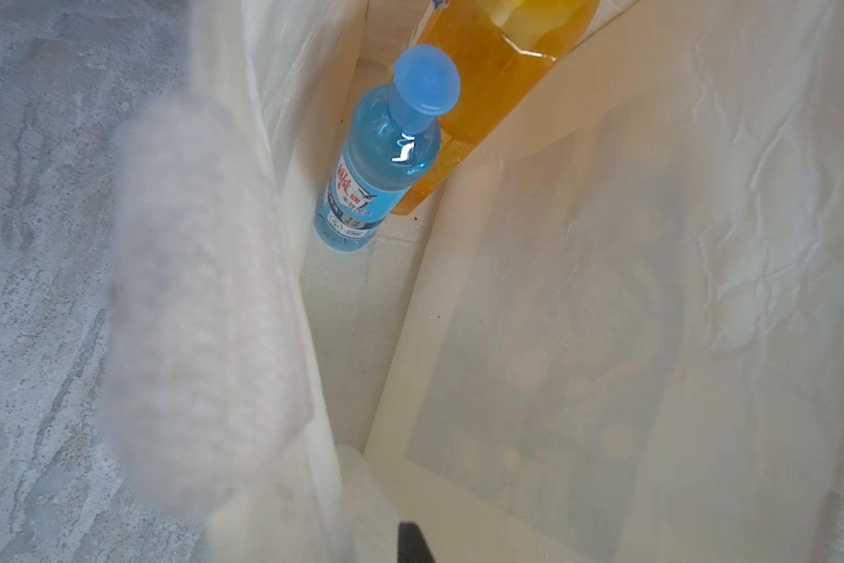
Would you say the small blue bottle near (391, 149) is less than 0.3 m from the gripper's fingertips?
Yep.
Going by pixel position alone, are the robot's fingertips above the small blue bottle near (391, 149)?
Nope.
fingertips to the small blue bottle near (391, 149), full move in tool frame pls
Right: 0.009 m / up: 0.060 m / forward: 0.157 m.
